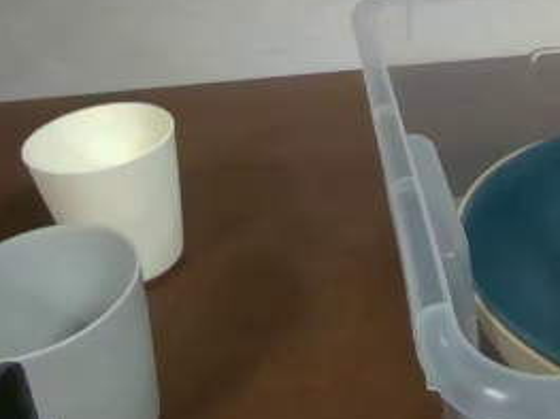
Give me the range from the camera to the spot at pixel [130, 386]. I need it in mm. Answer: 279 mm
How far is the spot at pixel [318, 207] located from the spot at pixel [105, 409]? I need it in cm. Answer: 20.0 cm
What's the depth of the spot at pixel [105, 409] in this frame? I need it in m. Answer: 0.272 m
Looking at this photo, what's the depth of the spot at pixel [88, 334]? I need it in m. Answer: 0.249 m
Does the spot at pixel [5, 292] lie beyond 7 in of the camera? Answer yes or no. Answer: yes
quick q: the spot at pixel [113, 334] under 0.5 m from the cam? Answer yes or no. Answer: yes
